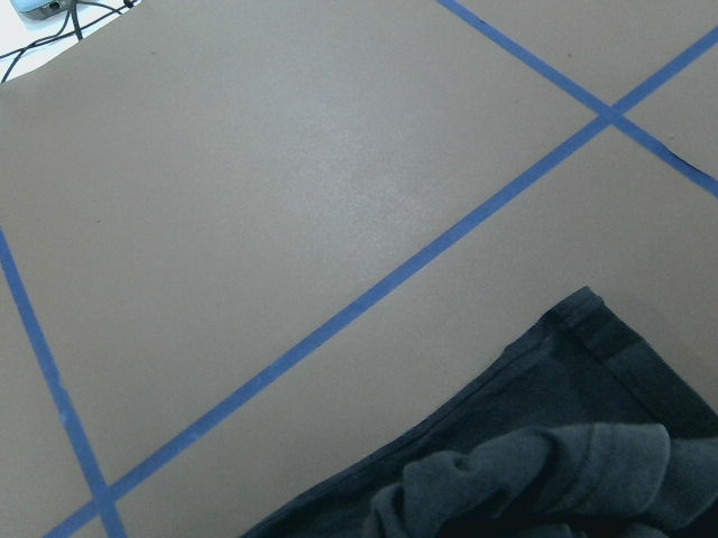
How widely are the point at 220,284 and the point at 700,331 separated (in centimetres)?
28.2

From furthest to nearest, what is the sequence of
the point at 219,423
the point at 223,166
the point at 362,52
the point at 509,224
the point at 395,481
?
1. the point at 362,52
2. the point at 223,166
3. the point at 509,224
4. the point at 219,423
5. the point at 395,481

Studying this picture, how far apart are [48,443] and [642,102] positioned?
1.432 ft

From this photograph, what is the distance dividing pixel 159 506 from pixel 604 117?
1.190ft

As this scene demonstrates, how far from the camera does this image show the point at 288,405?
11.75 inches

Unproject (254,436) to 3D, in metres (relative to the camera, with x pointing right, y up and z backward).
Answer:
(-0.060, -0.096, -0.294)

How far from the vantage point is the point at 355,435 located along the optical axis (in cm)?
28.4

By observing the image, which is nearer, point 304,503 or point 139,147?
point 304,503

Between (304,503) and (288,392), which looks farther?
(288,392)

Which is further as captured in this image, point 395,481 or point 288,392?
point 288,392

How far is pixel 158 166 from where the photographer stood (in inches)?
15.90

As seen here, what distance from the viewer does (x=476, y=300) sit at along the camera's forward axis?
30.4cm

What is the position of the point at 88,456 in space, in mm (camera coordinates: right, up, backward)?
(-162, -113, -308)

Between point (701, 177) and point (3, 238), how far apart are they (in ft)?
1.612

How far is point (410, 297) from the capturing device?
314 millimetres

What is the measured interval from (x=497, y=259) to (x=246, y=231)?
16.9 centimetres

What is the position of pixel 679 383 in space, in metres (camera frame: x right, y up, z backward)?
(0.160, -0.059, -0.260)

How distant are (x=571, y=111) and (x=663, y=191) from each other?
0.082 meters

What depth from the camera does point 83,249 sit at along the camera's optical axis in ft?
1.248

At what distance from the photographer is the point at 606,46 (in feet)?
1.212

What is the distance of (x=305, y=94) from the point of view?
407mm

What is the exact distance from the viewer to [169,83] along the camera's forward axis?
1.459 feet

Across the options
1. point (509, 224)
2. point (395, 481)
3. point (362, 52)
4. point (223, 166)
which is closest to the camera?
point (395, 481)
